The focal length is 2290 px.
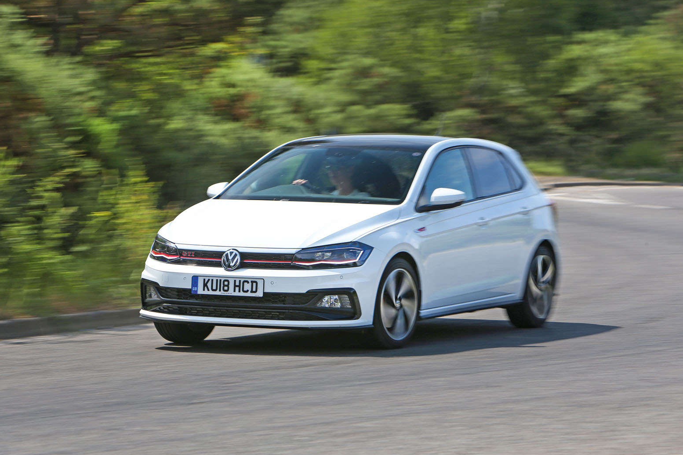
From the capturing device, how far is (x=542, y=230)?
2032 centimetres

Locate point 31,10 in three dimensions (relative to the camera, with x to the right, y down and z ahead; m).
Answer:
(-4.38, -3.07, 32.37)

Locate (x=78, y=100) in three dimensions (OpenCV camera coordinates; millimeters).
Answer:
(-3368, -1626, 29339)

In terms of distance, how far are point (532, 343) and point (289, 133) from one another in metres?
27.8

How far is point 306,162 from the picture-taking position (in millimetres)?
17984

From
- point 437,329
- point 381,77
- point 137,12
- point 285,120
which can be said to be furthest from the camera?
point 381,77

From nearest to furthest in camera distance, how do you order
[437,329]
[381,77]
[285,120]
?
[437,329] → [285,120] → [381,77]

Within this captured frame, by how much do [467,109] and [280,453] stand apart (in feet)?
206

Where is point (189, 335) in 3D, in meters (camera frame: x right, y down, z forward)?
(-1.14, 0.81, 17.11)

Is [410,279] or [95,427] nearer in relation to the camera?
[95,427]

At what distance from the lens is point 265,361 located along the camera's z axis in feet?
50.1

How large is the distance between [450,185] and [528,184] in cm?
268

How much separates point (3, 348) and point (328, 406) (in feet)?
17.9

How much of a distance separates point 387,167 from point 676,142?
62074 millimetres

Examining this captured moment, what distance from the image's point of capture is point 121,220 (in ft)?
82.0

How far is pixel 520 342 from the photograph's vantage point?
18.1 metres

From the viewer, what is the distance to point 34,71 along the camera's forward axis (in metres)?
28.5

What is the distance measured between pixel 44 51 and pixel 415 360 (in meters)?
16.0

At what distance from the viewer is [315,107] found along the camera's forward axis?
191 feet

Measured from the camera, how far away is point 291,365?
14968mm

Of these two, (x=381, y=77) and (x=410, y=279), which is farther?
(x=381, y=77)

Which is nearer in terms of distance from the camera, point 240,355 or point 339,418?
point 339,418

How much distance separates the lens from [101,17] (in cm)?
3334
